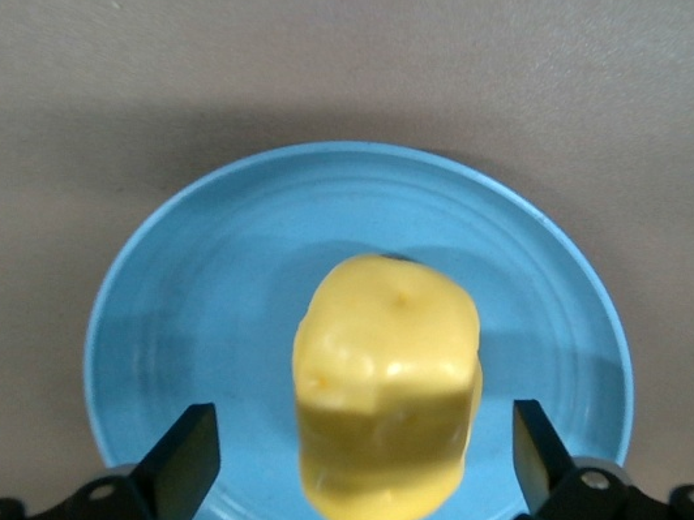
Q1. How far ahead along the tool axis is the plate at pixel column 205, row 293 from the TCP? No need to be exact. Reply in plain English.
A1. The forward distance from the fingertips along the gripper's axis to the plate at pixel column 205, row 293 is 3 centimeters.

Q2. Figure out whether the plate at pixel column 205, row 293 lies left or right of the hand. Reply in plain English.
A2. To center on the plate at pixel column 205, row 293, the arm must translate left.

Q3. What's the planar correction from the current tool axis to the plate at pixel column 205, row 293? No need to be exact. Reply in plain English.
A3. Aligning the claw with the plate at pixel column 205, row 293 in the end effector's frame takes 6 centimeters to the left and 4 centimeters up.

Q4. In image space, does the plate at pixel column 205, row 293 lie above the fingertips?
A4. Yes.

